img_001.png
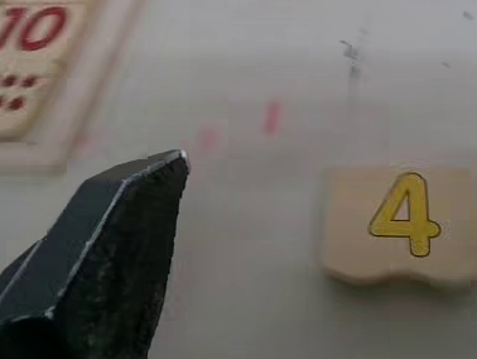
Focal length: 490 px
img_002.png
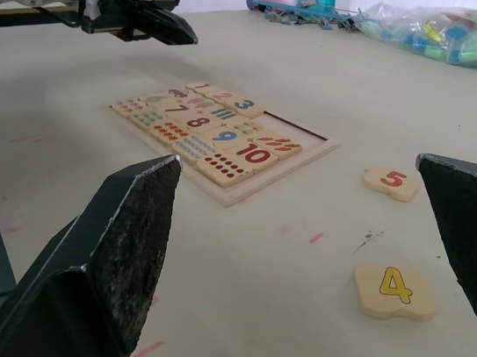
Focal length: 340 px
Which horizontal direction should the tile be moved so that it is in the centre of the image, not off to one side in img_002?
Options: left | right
left
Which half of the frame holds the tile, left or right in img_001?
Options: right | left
right
